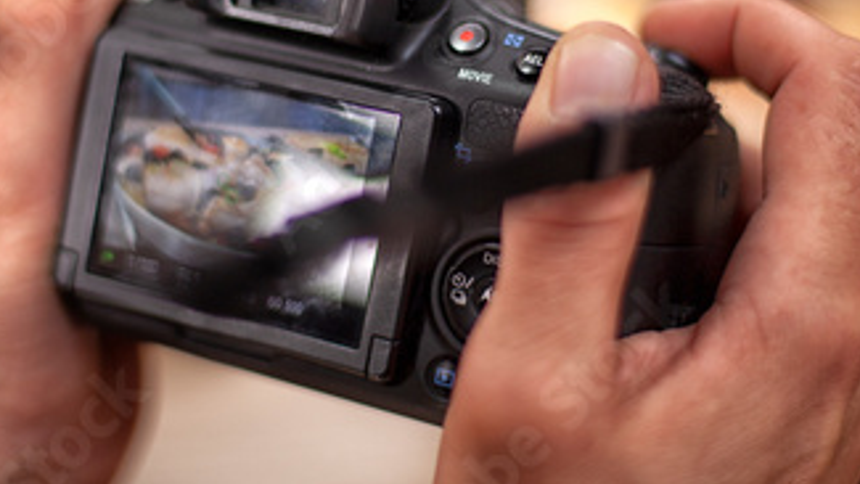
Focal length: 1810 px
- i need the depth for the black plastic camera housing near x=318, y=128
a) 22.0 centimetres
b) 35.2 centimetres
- b) 35.2 centimetres
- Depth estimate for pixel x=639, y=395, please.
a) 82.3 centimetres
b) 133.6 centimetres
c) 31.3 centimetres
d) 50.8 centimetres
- c) 31.3 centimetres
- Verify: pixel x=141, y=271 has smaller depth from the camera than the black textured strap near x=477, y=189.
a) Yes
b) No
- b) No
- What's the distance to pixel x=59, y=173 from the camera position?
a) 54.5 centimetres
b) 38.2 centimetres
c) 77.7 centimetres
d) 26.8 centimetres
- b) 38.2 centimetres
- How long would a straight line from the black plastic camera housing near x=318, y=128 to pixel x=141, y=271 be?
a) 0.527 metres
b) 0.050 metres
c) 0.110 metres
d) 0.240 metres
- b) 0.050 metres
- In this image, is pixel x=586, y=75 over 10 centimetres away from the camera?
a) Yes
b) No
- a) Yes
